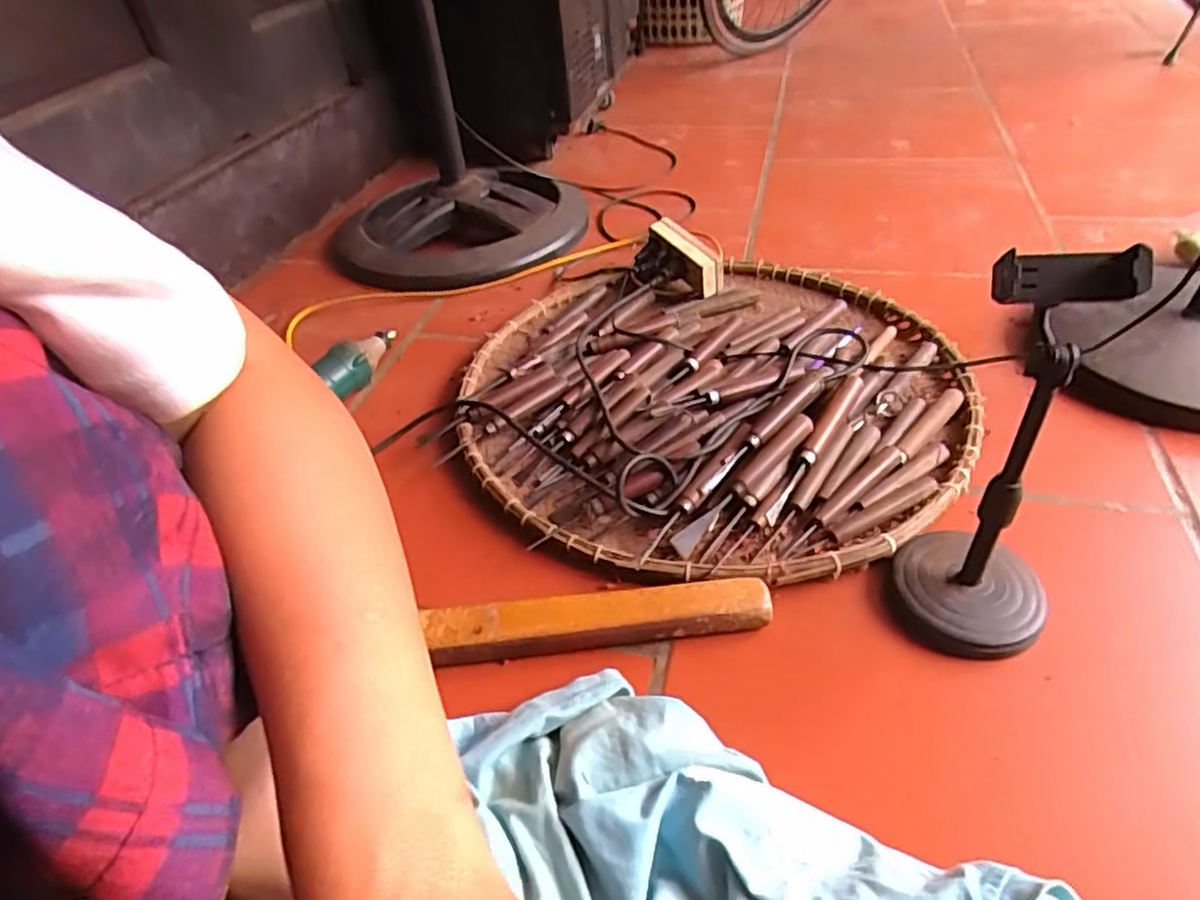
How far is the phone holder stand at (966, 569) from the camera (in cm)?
45.3
